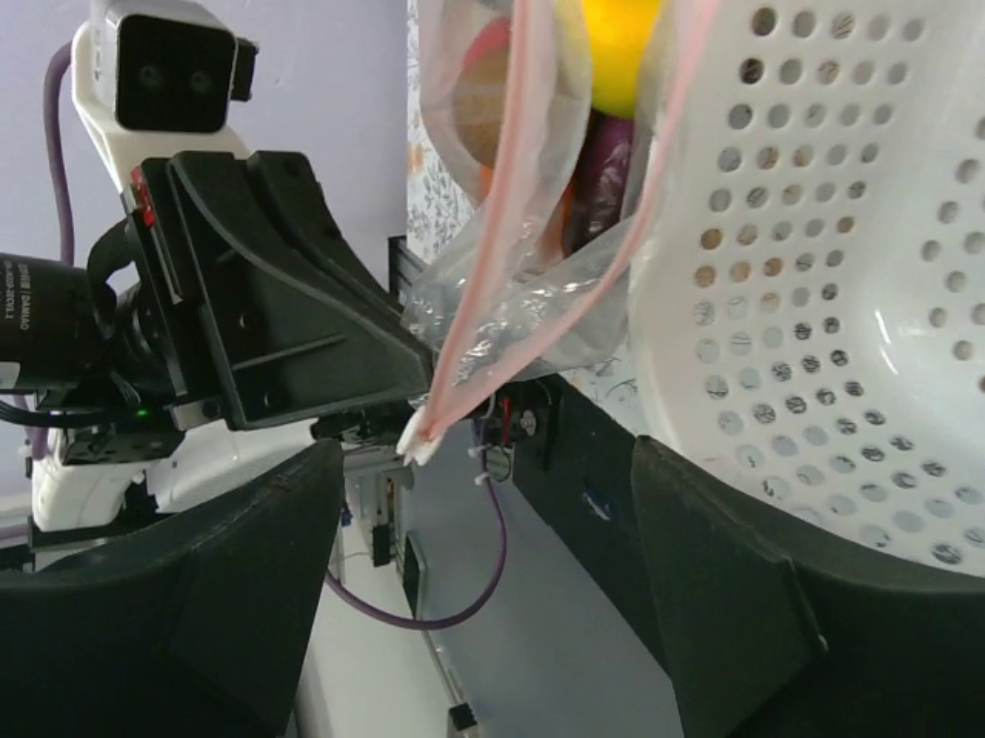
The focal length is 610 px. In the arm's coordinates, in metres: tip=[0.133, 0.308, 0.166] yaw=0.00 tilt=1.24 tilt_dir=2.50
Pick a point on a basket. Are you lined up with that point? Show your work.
Basket: at (808, 288)
Going straight down, the gripper lands at: (815, 399)
Offset right in the image ≈ -0.015 m
Offset up in the image ≈ 0.033 m
Image right, in the arm's axes = (cos(yaw), sin(yaw)) = (cos(0.00), sin(0.00)) = (1.000, 0.000)
Image up, in the arm's axes = (-sin(yaw), cos(yaw)) = (0.000, 1.000)
Move = offset right × image right + offset up × image up = -0.015 × (1.000, 0.000) + 0.033 × (0.000, 1.000) = (-0.015, 0.033) m
Target = tip + move = (0.133, 0.308) + (-0.015, 0.033) = (0.118, 0.341) m
Length of the move = √((-0.015)² + 0.033²) = 0.036 m
Lined up (within 0.02 m)? 0.036 ≥ 0.02, so no
